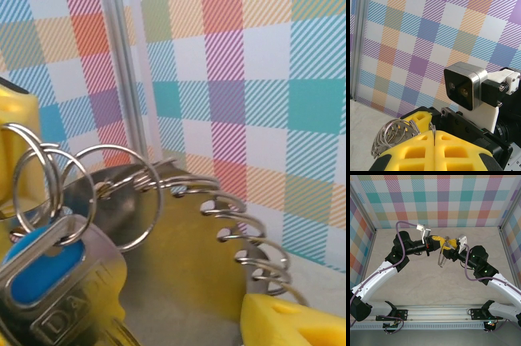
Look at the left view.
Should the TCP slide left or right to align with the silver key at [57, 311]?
Left
